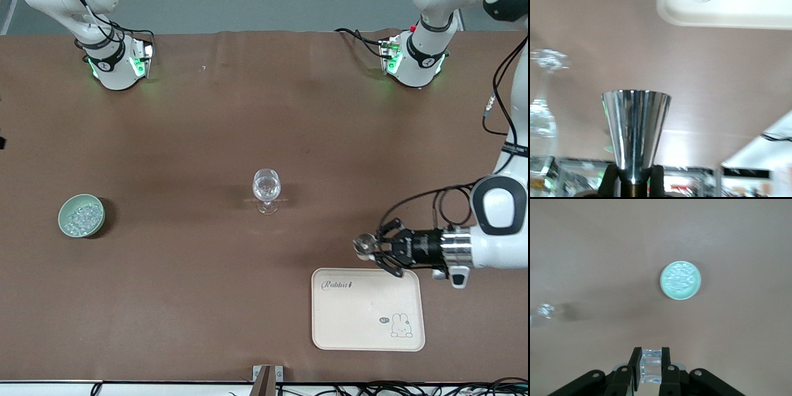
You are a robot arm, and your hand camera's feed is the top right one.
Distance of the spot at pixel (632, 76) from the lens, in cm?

51.3 cm

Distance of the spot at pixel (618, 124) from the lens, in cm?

14.0 cm

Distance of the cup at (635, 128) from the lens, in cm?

13.8 cm

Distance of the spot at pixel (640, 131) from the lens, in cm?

13.8 cm

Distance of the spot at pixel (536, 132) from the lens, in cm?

38.7 cm

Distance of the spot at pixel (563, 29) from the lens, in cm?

37.9 cm

